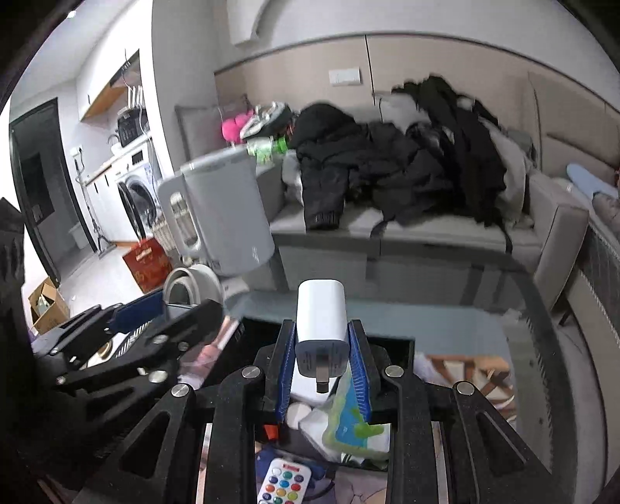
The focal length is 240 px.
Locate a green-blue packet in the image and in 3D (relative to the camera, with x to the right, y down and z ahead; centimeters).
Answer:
[350,420], at (2.0, 10.3, 13.6)

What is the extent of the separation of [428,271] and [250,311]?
1.136 feet

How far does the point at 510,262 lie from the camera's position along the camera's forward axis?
0.359m

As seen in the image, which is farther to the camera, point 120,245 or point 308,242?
point 120,245

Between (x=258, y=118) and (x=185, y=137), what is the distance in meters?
0.431

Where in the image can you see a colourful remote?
[285,481]

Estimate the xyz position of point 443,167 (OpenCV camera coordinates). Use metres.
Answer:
(0.392, -0.322, 0.637)

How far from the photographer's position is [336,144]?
2.852 ft

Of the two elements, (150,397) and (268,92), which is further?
(268,92)

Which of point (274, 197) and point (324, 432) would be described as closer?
point (324, 432)

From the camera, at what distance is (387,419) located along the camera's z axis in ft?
0.210

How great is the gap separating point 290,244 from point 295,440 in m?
0.401

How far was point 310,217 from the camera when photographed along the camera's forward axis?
2.385 ft

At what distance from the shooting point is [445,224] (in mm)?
655

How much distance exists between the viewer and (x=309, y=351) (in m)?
0.105

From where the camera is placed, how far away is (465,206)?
662mm

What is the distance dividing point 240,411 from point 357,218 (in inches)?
28.43

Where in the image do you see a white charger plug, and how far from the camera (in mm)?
(321,314), 111 mm

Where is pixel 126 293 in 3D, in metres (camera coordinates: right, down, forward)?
(-1.329, 0.169, 1.213)

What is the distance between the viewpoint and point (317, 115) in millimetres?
855
